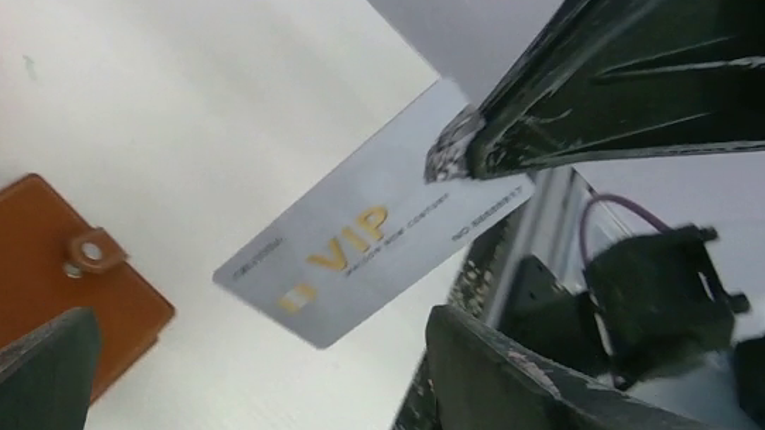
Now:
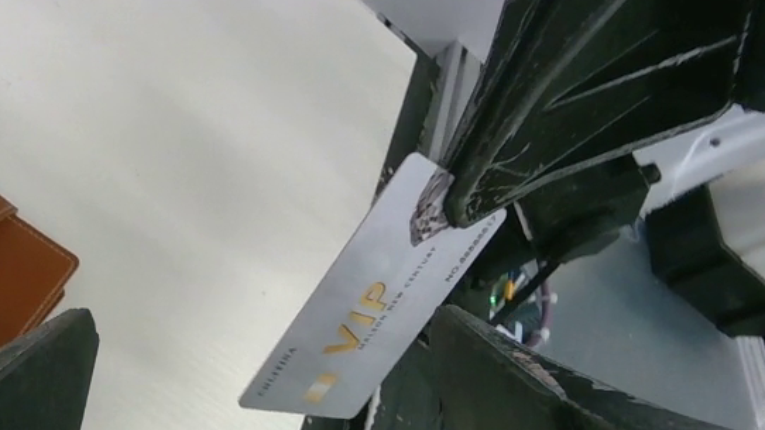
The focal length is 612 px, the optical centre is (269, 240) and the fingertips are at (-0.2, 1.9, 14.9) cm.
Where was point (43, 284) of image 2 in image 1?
[141, 327]
